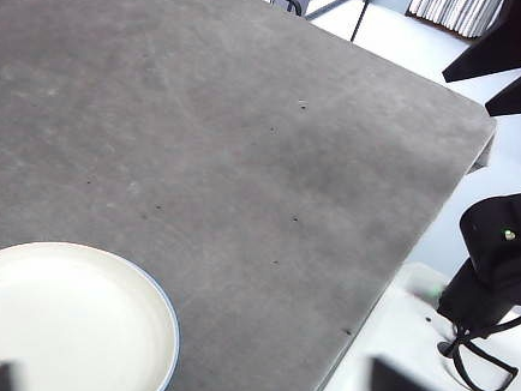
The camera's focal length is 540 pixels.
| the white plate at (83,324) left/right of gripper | left |
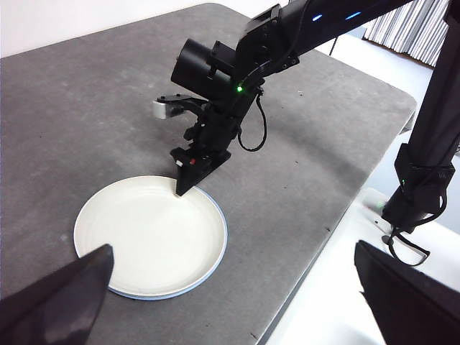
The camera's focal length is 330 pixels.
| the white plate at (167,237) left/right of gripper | left |
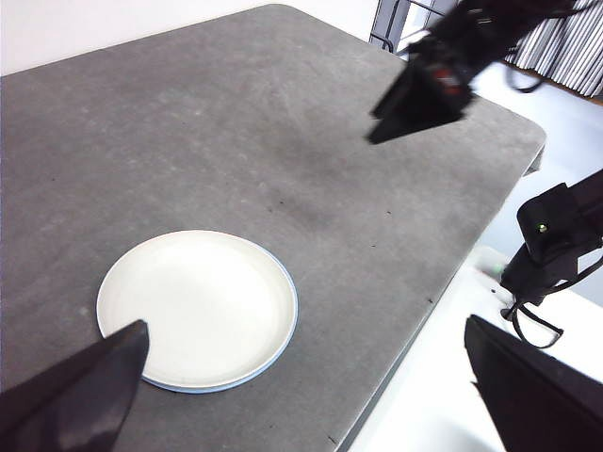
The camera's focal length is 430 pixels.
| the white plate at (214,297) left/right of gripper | left |
